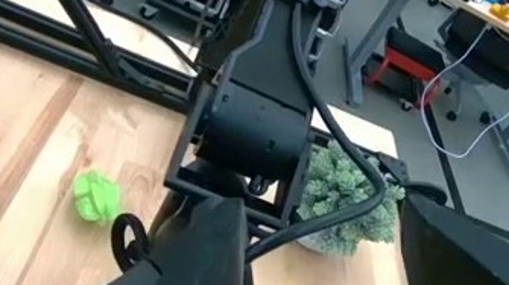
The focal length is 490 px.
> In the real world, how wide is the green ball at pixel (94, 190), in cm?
About 4.8 cm
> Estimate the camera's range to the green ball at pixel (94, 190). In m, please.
About 0.536 m
